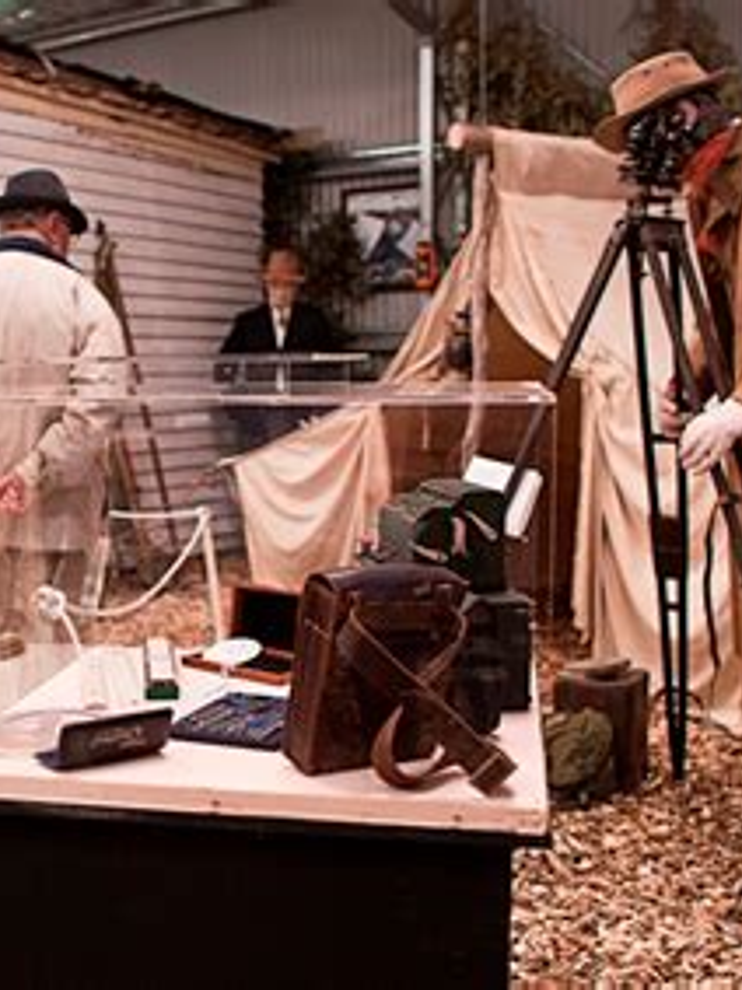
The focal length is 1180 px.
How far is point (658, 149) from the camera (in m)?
2.428
